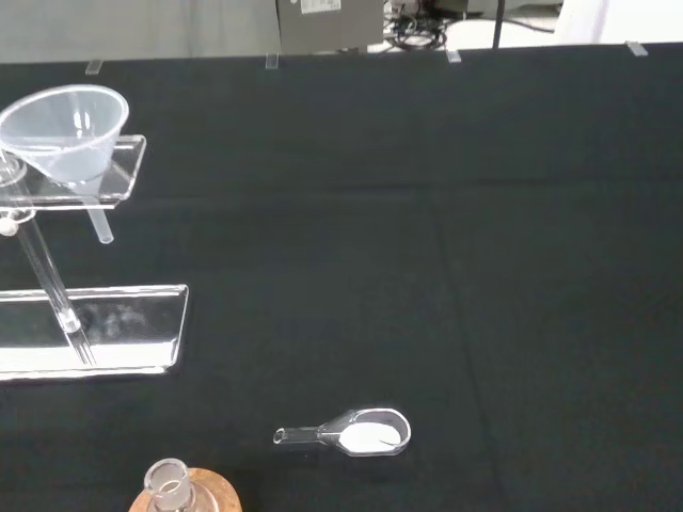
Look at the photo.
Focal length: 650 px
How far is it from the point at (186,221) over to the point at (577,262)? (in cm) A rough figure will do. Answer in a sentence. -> The distance is about 42 cm.
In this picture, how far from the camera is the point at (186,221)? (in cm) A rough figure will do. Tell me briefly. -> Approximately 72 cm.
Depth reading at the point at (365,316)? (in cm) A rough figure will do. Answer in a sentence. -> The depth is 62 cm.
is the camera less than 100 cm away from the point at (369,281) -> Yep
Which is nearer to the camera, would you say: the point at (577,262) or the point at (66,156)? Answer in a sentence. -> That's the point at (66,156).
